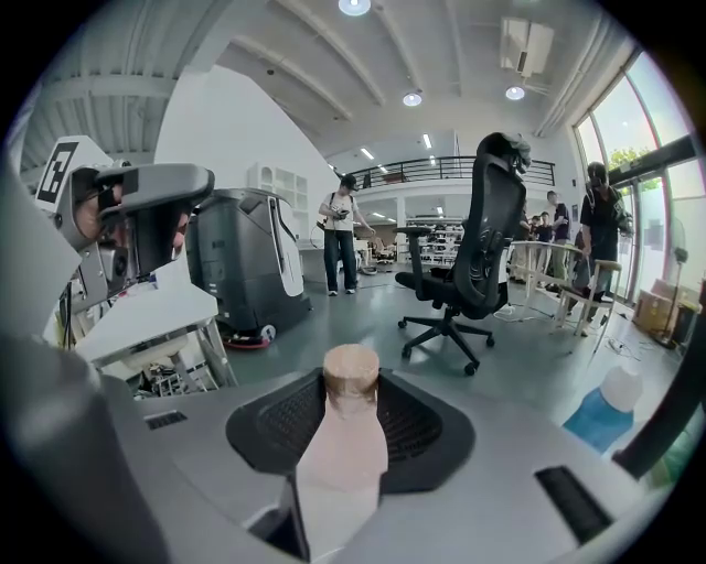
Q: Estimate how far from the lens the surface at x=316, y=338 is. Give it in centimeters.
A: Looks like 109.1 centimeters.
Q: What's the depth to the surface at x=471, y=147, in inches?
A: The camera is 154.1 inches from the surface at x=471, y=147.
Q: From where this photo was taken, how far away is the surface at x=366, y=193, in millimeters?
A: Maybe 5618 millimeters.
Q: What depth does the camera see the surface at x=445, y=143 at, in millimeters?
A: Estimated at 4685 millimeters.
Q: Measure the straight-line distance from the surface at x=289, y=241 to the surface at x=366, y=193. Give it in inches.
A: ~213.0 inches
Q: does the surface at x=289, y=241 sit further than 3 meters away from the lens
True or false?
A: False
